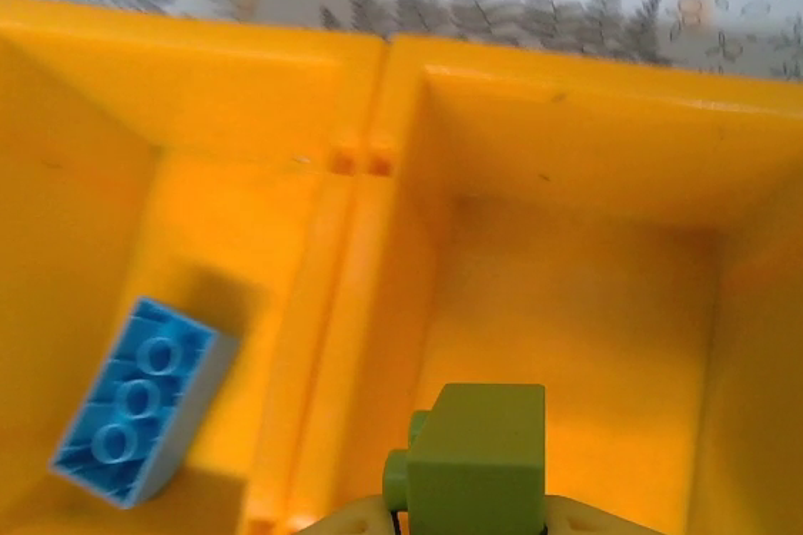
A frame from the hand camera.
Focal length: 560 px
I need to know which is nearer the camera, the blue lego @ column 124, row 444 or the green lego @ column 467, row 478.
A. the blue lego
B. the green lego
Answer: B
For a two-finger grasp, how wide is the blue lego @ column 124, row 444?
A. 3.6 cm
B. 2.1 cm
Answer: A
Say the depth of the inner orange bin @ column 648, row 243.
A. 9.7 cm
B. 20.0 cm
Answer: B
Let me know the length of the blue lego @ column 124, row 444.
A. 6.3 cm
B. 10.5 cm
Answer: A
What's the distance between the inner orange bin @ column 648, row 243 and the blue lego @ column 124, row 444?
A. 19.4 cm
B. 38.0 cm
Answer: A
